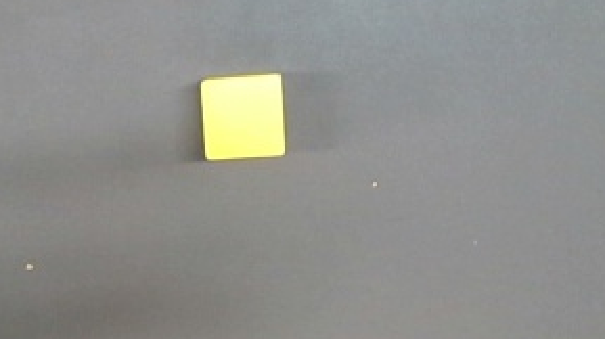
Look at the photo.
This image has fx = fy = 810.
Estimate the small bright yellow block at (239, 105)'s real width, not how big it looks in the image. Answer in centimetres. 4.9 centimetres
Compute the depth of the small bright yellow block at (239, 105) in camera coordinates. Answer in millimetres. 496 millimetres
